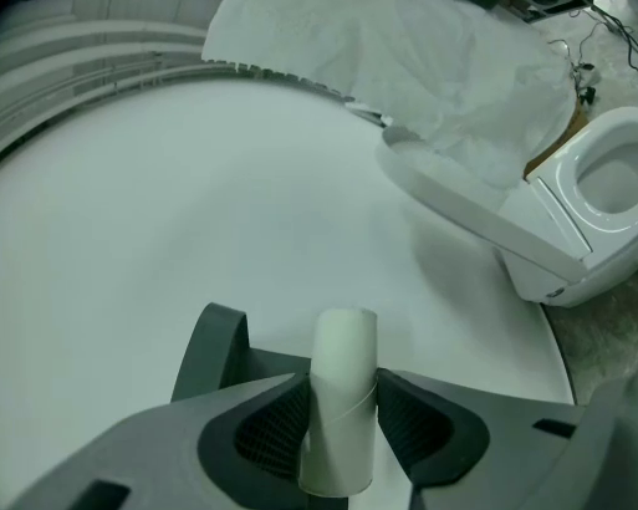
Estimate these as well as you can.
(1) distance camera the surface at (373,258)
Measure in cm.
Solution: 29.4 cm
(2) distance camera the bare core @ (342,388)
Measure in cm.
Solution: 8.2 cm
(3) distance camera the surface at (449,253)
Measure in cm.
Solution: 38.0 cm
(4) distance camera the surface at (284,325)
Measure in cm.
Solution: 18.7 cm
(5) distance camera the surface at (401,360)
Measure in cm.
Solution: 19.3 cm
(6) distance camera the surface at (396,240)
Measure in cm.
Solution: 33.9 cm
